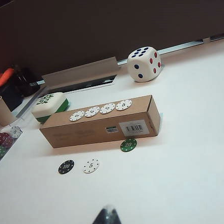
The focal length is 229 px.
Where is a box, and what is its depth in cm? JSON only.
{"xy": [102, 123], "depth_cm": 51.4}
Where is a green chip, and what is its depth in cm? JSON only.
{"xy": [127, 145], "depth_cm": 50.4}
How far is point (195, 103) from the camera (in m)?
0.54
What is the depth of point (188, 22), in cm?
73.7
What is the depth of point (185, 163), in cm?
40.9
